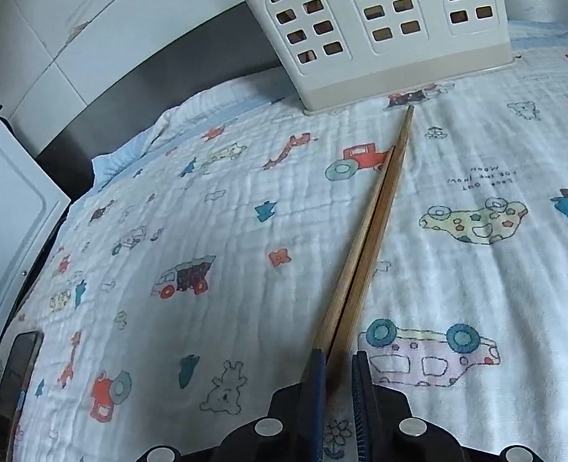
- In the actual world, the spot at pixel (x=471, y=118) is how far from the spot at pixel (x=239, y=89)?
[A] 273 millimeters
[B] 477 millimeters
[C] 831 millimeters
[D] 157 millimeters
- [A]
- Measured from the camera, is the spot at pixel (x=552, y=398) farther than the spot at pixel (x=426, y=185)?
[A] Yes
[B] No
- [B]
- How far is the spot at pixel (x=389, y=265) from me, looking through this camera?
[A] 232 millimeters
[B] 148 millimeters
- [B]
- distance camera the spot at pixel (x=228, y=403)
[A] 197 millimeters
[B] 140 millimeters
[C] 277 millimeters
[D] 389 millimeters
- [B]
- What's the camera's distance to the spot at pixel (x=471, y=118)?
[A] 90 millimeters
[B] 191 millimeters
- [B]
- What is the distance between the camera and the spot at pixel (x=239, y=89)?
[A] 384 millimeters
[B] 223 millimeters
- [A]
- Not the pixel distance, the real one: how far is the spot at pixel (x=426, y=185) from the spot at pixel (x=228, y=403)?
[A] 145 millimeters
[B] 74 millimeters
[C] 283 millimeters
[D] 552 millimeters
- [A]
- From the viewpoint of this shot, is the spot at pixel (x=142, y=411) under 400 millimeters away?
[A] Yes
[B] No
- [A]
